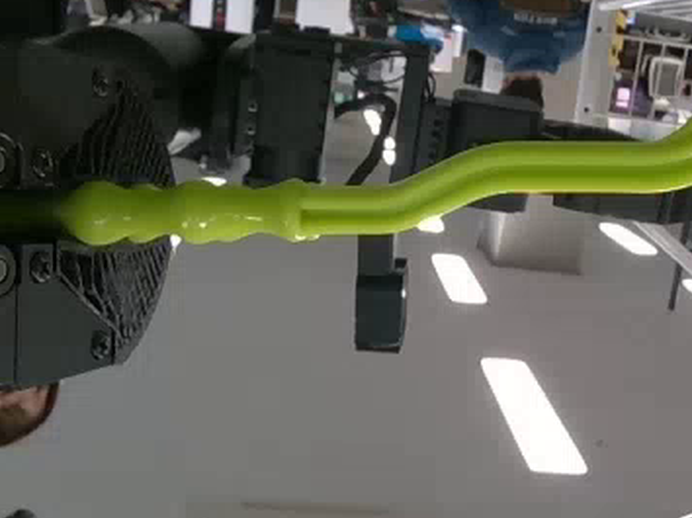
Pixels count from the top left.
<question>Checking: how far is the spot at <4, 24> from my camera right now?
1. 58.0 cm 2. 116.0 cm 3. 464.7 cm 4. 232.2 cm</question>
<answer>2</answer>
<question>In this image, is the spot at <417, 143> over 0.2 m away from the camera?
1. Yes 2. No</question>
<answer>1</answer>
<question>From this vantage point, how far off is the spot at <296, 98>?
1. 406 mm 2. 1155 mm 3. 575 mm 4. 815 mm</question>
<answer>1</answer>
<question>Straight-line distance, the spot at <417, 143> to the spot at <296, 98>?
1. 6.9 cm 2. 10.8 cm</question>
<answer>1</answer>
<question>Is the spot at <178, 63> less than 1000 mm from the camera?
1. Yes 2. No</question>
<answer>1</answer>
